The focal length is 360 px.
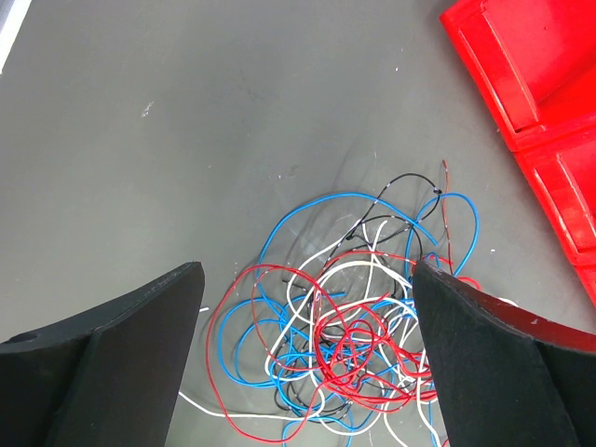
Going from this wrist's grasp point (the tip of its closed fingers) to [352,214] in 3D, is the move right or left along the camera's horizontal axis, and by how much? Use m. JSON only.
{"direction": "right", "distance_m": 0.040}

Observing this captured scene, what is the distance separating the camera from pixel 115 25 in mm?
248

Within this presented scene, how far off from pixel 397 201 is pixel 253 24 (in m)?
0.176

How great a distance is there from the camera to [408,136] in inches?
11.70

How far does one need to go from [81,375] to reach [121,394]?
0.018 m

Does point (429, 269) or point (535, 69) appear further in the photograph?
point (535, 69)

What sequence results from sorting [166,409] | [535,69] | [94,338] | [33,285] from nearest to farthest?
[94,338], [166,409], [33,285], [535,69]

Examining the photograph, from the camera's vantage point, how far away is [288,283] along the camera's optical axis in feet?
0.995

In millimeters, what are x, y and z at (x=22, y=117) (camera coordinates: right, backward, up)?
(-194, -249, 74)

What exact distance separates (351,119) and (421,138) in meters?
0.062

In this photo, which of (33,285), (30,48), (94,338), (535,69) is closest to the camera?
(94,338)

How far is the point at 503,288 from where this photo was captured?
1.116 ft

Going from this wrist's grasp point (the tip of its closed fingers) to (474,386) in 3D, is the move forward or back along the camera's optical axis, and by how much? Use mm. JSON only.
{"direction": "back", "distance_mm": 56}

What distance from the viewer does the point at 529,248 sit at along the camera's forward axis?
33.7 cm

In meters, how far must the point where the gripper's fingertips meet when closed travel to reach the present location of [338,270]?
0.163

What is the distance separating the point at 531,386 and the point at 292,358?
25.6 centimetres

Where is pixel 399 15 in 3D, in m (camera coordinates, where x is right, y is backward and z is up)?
(0.075, -0.278, 0.161)

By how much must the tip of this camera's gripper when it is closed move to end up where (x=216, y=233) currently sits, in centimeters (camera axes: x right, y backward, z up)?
(-6.9, -13.7, 1.2)

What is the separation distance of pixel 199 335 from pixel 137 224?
10.3cm

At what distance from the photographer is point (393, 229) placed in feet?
1.016

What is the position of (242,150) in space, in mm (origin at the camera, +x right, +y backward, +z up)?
(-46, -278, 56)

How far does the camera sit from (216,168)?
10.90 inches

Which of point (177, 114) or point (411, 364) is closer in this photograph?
point (177, 114)

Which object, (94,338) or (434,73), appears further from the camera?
(434,73)

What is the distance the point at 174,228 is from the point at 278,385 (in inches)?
6.19

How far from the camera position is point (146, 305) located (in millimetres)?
99

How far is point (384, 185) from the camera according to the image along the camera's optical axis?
0.301 m
